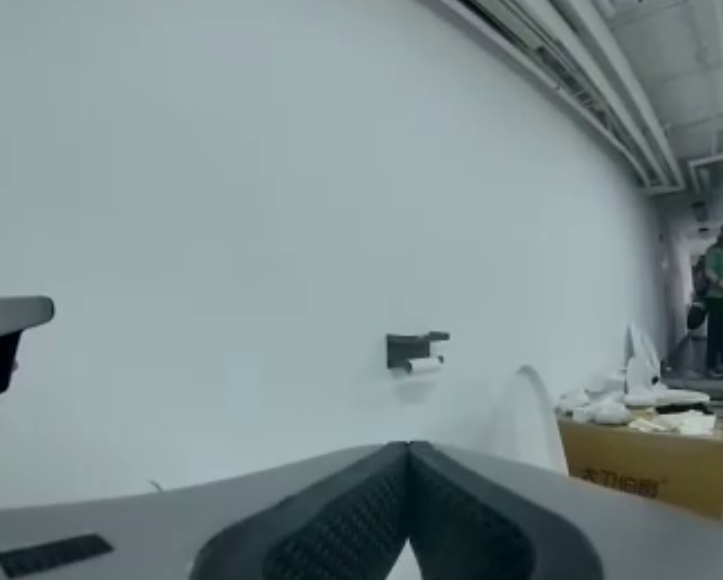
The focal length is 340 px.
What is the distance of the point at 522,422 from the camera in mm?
998

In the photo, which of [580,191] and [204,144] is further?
[580,191]

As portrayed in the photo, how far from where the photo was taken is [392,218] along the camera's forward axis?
102.0 centimetres

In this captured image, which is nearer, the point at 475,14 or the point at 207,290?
the point at 207,290

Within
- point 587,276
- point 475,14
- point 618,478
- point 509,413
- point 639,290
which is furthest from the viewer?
point 639,290

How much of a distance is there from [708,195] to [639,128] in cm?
312.1

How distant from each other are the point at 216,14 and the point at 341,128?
476 millimetres

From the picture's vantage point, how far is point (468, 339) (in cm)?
117.3

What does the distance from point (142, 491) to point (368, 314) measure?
27.13 inches

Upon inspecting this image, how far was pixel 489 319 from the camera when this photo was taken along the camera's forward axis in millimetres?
1251

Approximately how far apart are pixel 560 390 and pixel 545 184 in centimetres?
112.9

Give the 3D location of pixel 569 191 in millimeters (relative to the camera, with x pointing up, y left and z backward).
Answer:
(621, -1296, -1830)

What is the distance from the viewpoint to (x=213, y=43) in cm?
73.4

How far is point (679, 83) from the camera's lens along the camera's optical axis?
68.39 inches

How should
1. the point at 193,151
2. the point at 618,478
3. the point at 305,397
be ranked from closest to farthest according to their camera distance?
the point at 193,151 → the point at 305,397 → the point at 618,478

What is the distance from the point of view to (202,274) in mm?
720

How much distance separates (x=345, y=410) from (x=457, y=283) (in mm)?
586

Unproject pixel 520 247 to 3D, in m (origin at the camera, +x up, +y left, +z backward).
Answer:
(0.193, -0.719, -1.423)

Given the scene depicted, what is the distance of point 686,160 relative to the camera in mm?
2731

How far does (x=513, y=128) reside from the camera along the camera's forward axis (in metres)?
1.49

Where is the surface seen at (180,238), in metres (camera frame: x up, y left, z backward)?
(0.107, 0.393, -0.697)

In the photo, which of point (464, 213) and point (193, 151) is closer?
point (193, 151)

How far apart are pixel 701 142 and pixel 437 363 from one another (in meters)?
4.07
